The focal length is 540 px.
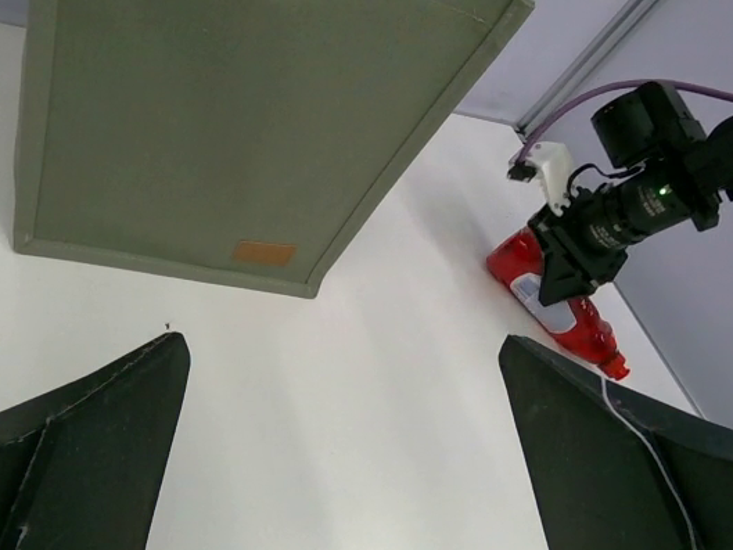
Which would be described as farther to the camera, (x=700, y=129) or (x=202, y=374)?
(x=700, y=129)

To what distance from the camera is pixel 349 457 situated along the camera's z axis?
428 mm

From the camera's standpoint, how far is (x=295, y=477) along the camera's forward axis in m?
0.40

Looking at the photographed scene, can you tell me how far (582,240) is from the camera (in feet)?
1.80

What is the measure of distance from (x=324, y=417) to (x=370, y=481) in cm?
6.2

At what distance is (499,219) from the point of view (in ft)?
2.46

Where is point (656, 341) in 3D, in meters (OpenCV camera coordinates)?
(0.453, 0.104, 0.848)

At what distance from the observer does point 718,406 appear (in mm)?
787

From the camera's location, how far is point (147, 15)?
0.917 ft

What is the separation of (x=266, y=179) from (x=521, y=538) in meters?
0.37

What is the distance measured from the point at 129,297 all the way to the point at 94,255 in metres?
0.04

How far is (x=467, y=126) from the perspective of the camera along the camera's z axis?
86.6 cm

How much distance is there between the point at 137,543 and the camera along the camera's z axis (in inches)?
4.47

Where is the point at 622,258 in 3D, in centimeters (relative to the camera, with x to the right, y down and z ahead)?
(26.6, -1.7, 56.4)

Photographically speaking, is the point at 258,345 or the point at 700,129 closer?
the point at 258,345

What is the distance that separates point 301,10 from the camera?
0.29 m

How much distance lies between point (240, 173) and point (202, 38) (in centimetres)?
10.3

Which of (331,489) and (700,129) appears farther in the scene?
(700,129)

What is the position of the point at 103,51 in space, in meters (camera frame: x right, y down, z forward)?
(-0.143, -0.122, 0.290)

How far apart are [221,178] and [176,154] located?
0.04 meters

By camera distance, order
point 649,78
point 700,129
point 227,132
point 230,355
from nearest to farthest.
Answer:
point 227,132
point 230,355
point 700,129
point 649,78

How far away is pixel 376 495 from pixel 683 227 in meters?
0.66

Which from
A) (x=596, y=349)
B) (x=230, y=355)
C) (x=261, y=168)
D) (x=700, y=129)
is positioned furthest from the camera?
(x=596, y=349)
